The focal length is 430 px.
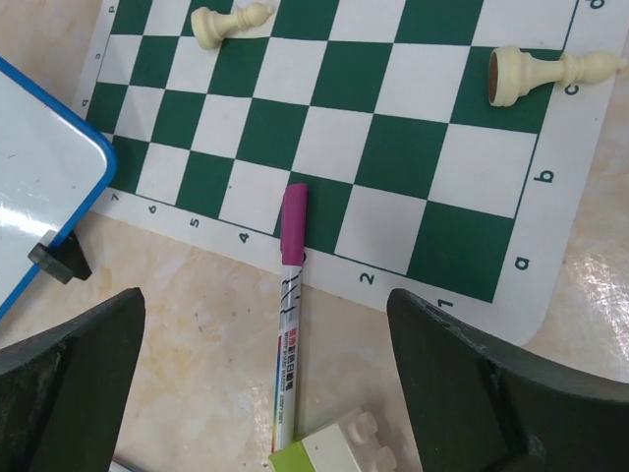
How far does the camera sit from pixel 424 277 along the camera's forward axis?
0.199m

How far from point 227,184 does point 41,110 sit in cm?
11.8

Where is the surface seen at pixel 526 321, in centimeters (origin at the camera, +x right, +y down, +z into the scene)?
(8.6, 3.5, 18.1)

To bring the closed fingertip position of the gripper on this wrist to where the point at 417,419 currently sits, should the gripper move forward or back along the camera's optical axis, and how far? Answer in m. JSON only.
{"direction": "back", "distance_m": 0.026}

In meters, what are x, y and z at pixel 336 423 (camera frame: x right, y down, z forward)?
(0.009, 0.077, 0.176)

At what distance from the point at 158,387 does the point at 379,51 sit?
0.229 metres

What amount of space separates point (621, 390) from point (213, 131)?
0.767 feet

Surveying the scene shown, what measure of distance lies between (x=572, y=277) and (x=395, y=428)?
0.322 feet

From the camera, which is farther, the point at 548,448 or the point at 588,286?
the point at 588,286

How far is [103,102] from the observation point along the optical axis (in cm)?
30.3

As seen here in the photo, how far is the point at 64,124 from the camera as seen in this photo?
0.791 ft

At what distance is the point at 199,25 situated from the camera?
24.6cm

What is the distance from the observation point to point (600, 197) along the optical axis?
0.582 ft

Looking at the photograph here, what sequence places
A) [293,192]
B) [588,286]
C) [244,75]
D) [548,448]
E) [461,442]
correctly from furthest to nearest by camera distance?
[244,75] > [293,192] > [588,286] > [461,442] > [548,448]

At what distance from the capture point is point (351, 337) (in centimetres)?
20.9

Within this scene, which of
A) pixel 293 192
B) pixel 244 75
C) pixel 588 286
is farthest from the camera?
pixel 244 75

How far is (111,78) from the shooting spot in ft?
0.992

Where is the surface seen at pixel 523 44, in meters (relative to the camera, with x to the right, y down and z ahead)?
(0.092, -0.084, 0.195)

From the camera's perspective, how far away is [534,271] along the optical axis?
0.183m

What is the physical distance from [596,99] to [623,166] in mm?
30

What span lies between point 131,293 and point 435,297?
13.1 centimetres

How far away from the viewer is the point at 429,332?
0.114m

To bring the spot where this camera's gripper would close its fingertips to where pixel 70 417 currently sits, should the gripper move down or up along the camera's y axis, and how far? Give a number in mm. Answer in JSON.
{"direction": "down", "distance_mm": 18}

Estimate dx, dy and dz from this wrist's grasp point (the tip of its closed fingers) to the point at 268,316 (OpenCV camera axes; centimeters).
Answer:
(-0.8, 2.2, 8.0)

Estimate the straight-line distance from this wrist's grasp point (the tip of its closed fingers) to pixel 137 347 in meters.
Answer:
0.046

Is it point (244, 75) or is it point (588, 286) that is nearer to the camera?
point (588, 286)

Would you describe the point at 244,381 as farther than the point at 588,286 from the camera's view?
Yes
